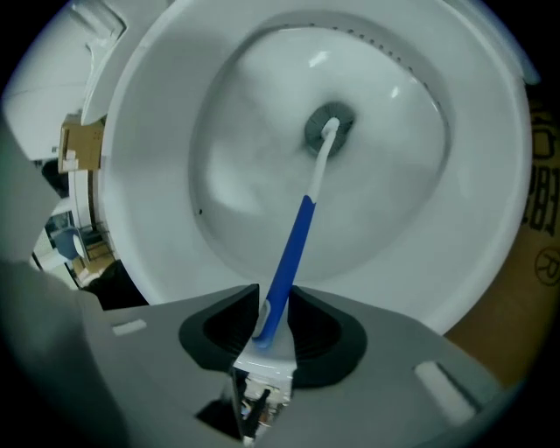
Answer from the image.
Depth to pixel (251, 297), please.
0.09 meters
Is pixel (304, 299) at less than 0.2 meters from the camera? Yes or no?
Yes
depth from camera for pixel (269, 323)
0.09 meters
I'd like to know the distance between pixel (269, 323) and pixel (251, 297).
0.03 meters
